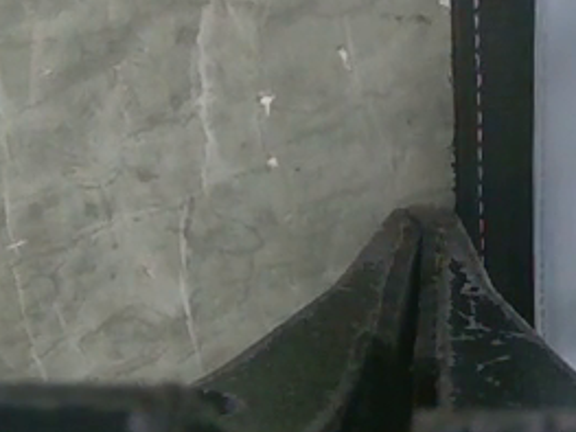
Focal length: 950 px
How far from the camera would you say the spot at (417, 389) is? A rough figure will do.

3 inches

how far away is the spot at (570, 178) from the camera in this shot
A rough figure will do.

6 inches

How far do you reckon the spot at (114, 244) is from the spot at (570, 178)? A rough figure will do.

3 inches

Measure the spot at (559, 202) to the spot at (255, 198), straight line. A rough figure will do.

2 inches

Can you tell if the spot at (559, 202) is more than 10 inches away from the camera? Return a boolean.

False

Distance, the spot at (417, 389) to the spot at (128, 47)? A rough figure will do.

3 inches

